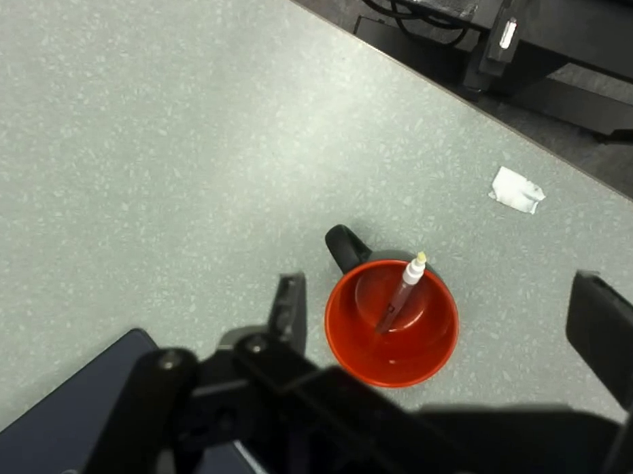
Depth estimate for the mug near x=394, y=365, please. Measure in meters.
0.365
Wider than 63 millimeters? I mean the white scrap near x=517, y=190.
No.
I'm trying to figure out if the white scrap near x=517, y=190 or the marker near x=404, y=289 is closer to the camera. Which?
marker
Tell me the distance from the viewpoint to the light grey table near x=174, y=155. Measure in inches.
16.9
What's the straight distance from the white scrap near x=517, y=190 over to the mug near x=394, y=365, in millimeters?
166
